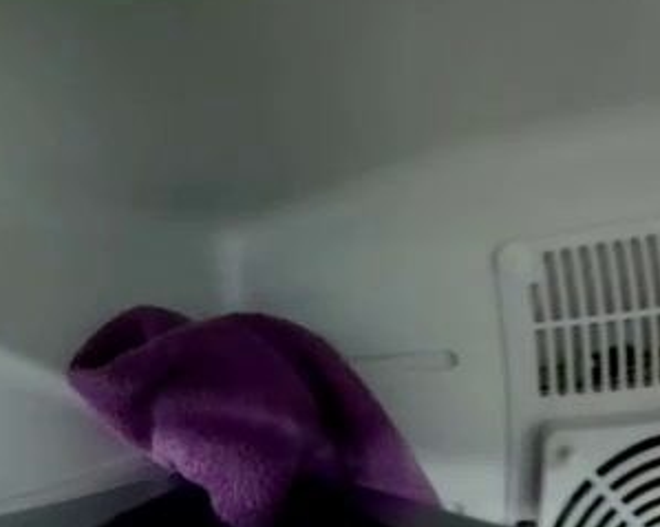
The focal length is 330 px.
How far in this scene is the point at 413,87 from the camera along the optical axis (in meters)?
0.097

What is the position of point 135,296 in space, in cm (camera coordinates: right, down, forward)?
(-7.4, 1.1, 11.4)

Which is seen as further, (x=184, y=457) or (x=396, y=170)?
(x=396, y=170)

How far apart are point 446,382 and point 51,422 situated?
0.132 metres

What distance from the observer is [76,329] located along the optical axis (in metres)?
0.092

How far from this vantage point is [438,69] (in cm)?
9.2

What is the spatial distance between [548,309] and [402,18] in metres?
0.089

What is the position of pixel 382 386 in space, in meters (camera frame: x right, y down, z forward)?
(0.020, 0.043, 0.117)

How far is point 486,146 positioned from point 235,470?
12.4 cm

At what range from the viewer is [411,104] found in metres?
0.103

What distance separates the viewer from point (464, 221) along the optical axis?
11.1 cm

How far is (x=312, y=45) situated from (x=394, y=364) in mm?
101

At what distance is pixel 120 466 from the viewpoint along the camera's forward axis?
91 millimetres

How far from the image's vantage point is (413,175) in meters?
0.118

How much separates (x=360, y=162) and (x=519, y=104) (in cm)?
5.5

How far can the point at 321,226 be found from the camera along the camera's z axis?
0.426ft

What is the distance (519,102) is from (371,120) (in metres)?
0.046

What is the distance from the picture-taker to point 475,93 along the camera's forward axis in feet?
0.321

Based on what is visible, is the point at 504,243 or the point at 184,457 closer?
the point at 184,457

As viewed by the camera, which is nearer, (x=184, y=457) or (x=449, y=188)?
(x=184, y=457)

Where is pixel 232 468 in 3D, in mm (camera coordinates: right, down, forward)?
(-24, 56, 78)
